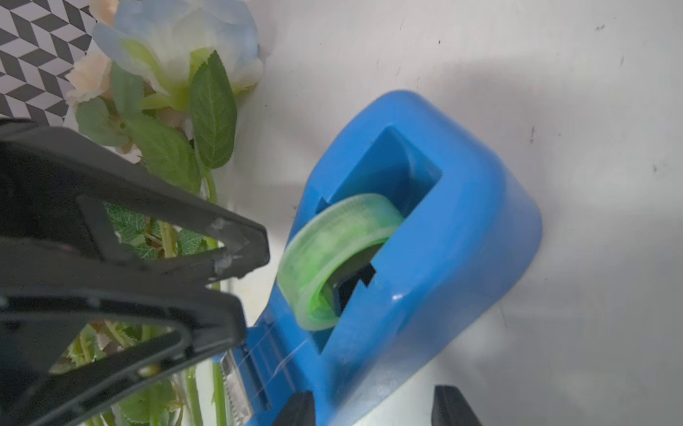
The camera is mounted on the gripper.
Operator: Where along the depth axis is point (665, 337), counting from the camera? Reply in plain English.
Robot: Estimated at 3.4 inches.
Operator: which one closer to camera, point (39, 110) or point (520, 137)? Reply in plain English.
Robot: Closer: point (520, 137)
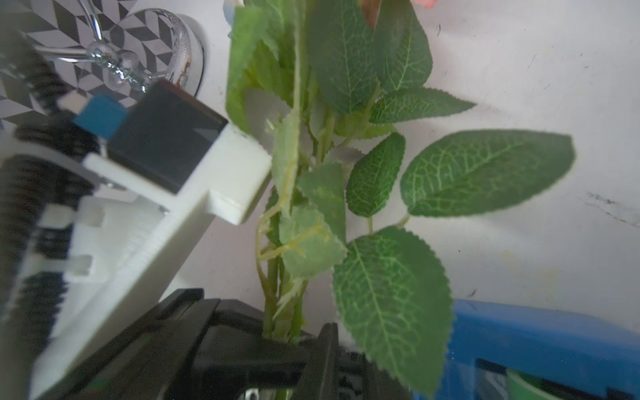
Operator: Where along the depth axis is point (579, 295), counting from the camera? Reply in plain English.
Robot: Estimated at 4.4 inches.
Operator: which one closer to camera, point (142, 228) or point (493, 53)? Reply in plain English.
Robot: Closer: point (142, 228)
